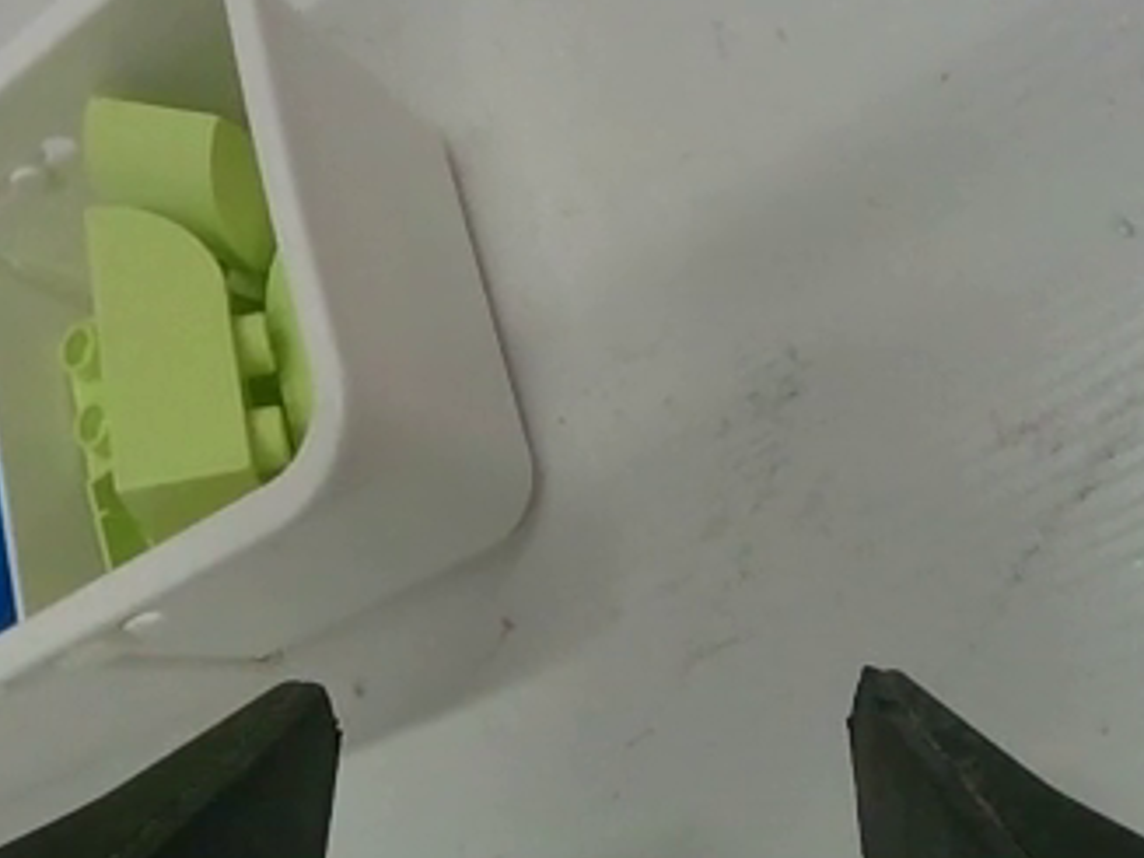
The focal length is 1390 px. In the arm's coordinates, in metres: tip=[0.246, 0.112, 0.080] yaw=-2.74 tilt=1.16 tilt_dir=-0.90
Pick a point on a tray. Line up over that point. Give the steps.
Tray: pixel (383, 443)
Spot straight below the gripper: (823, 735)
Gap right in the image ≈ -0.037 m
Gap up in the image ≈ 0.038 m
Image right, in the arm's axes = (cos(yaw), sin(yaw)) = (cos(-2.74), sin(-2.74)) = (-0.920, -0.391)
Image up, in the arm's axes = (-sin(yaw), cos(yaw)) = (0.391, -0.920)
Move = gap right × image right + gap up × image up = -0.037 × (-0.920, -0.391) + 0.038 × (0.391, -0.920) = (0.049, -0.020) m
Goal = tip + move = (0.246, 0.112) + (0.049, -0.020) = (0.295, 0.092) m
Distance to move = √(0.049² + (-0.020)²) = 0.053 m
Lined up before moving (within 0.02 m)? 0.053 ≥ 0.02, so no
